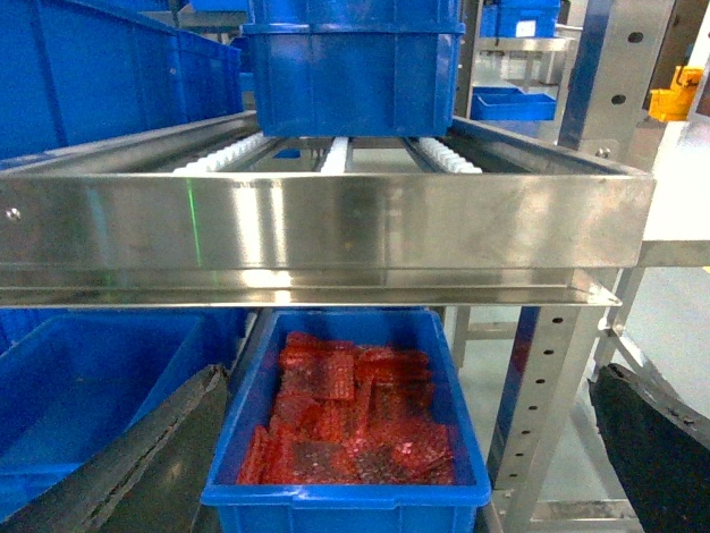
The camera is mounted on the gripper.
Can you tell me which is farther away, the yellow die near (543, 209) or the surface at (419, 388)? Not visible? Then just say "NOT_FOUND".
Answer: NOT_FOUND
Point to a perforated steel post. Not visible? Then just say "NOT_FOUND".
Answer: (551, 391)
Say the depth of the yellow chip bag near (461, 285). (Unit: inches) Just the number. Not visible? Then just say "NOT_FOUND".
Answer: NOT_FOUND
